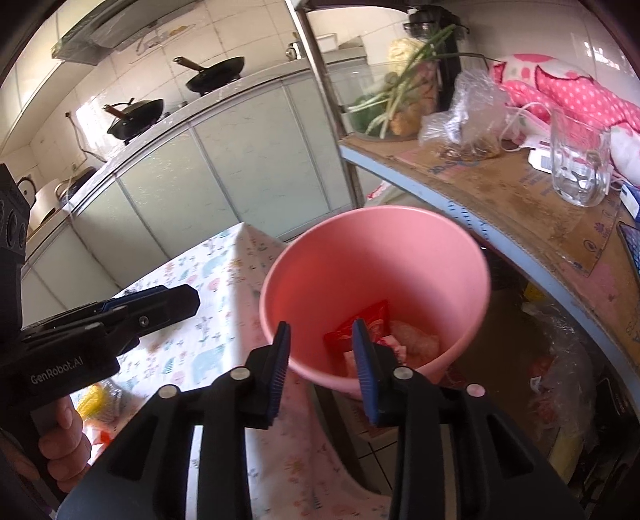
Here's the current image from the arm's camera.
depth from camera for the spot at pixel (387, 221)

30.4 centimeters

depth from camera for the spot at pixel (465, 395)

6.2 centimeters

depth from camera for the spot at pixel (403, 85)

31.6 centimeters

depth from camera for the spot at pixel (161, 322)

10.4 centimeters

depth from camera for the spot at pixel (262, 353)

9.5 centimeters

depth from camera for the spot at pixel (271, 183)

100.2 centimeters

